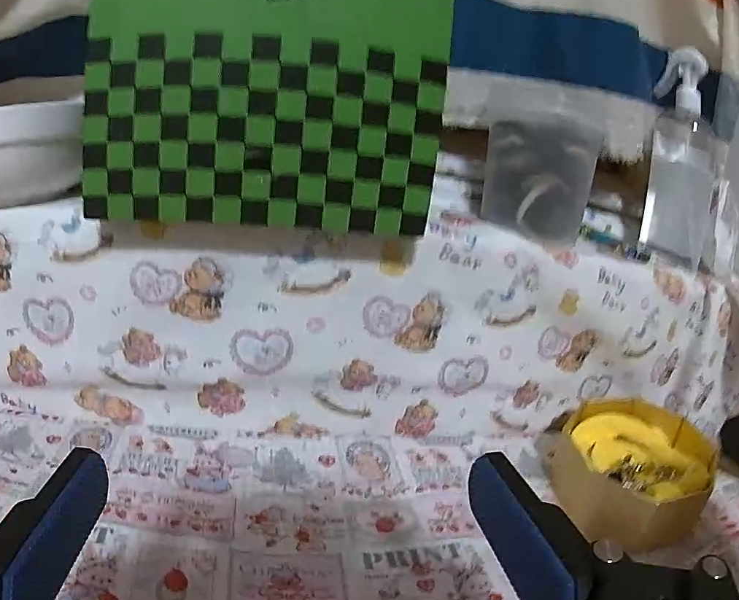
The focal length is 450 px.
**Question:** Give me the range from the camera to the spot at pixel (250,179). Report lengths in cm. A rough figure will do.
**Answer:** About 20 cm.

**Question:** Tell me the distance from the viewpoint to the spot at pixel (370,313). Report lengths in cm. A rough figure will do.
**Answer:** About 26 cm.

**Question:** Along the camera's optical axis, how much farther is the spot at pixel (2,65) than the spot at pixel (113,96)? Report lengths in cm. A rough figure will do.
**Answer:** About 6 cm.

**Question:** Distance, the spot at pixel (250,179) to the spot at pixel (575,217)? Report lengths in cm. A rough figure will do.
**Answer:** About 22 cm.

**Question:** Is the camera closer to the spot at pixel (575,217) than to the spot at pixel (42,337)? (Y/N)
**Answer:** N.

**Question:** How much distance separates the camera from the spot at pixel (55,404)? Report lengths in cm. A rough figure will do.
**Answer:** About 23 cm.

